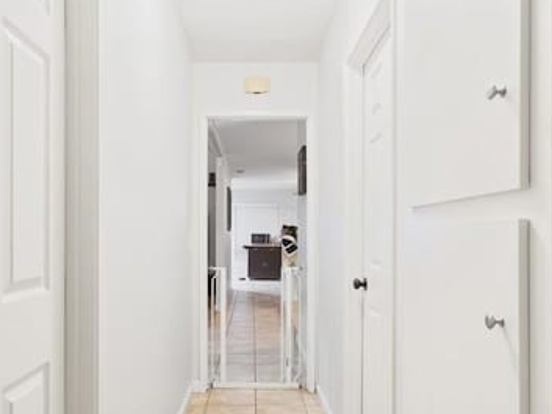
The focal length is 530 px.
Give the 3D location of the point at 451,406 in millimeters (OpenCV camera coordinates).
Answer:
(416, 478, 1238)

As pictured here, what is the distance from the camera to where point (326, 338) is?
3280mm

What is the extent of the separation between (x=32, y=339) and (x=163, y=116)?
1643 mm

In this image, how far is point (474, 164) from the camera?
3.69ft

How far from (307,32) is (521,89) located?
2566mm

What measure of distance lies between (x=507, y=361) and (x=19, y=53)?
3.77 ft

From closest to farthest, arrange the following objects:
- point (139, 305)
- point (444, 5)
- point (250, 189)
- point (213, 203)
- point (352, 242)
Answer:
point (444, 5) → point (139, 305) → point (352, 242) → point (213, 203) → point (250, 189)

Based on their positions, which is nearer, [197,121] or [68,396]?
[68,396]

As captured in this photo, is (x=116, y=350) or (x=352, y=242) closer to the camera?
(x=116, y=350)

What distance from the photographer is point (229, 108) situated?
3800 mm

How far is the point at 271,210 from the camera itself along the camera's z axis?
1453 cm

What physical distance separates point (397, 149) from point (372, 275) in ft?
2.80

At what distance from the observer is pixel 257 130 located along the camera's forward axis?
633 centimetres

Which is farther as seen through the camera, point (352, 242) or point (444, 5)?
point (352, 242)

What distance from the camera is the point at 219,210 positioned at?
798cm

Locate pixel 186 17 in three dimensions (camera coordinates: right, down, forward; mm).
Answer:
(-522, -1093, 3159)

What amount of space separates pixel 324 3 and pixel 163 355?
2046 mm

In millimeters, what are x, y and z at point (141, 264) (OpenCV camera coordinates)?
(-513, 223, 1986)

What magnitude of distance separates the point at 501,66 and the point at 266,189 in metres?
12.8

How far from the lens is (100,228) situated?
1.40 metres

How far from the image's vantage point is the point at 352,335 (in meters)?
2.59

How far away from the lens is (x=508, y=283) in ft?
3.15

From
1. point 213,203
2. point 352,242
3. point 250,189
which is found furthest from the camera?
point 250,189
